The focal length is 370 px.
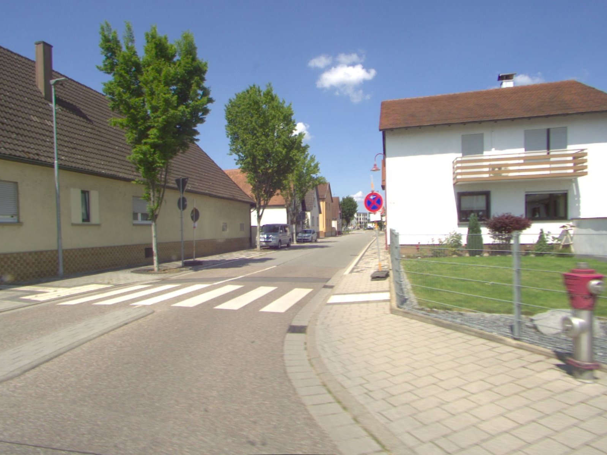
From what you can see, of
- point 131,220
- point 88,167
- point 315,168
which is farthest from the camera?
point 315,168

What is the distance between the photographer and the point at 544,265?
12138mm

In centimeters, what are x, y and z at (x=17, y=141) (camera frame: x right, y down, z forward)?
(-934, -268, 1185)

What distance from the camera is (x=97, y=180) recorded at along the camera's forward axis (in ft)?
48.6

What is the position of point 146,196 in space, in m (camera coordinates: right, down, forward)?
(-6.28, -1.19, 14.63)

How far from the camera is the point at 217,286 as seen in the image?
10293 millimetres

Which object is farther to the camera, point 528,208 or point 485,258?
point 528,208

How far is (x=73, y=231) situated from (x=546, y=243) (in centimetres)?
1909

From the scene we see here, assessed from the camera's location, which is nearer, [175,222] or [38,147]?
[38,147]

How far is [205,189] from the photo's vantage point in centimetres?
2349

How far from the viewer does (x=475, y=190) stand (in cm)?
1833

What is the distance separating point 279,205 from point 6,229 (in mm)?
32648

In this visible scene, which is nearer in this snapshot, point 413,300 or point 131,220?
point 413,300

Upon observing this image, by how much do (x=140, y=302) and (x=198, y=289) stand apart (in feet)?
6.49

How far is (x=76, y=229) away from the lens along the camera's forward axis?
44.9 ft

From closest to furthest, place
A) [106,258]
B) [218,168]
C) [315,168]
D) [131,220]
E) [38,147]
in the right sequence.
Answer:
[38,147], [106,258], [131,220], [218,168], [315,168]

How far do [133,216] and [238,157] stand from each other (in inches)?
369

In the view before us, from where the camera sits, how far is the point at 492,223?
651 inches

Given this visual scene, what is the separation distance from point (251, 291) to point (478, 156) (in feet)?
46.1

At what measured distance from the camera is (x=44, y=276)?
12.3m

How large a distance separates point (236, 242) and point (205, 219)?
5.21 m

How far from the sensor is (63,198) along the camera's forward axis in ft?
43.5

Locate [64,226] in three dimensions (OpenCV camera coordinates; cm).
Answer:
(-871, -5, 1322)
